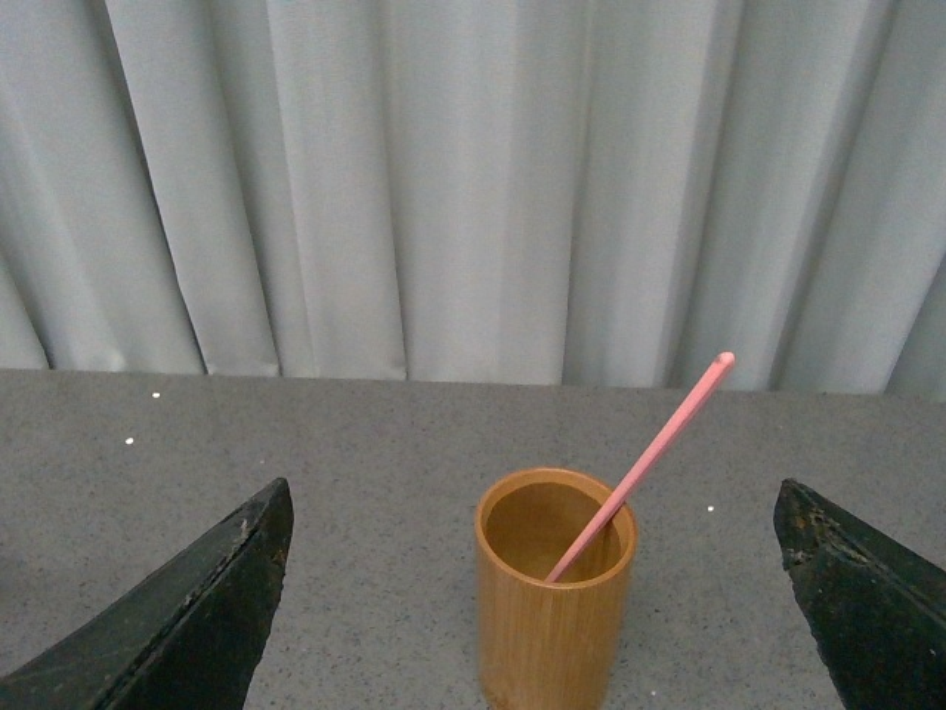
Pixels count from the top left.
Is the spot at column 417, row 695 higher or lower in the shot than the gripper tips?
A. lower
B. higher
A
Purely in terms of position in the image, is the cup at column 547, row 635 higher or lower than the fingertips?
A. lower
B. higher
A
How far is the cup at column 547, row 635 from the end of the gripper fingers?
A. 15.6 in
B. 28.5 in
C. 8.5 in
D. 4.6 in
C
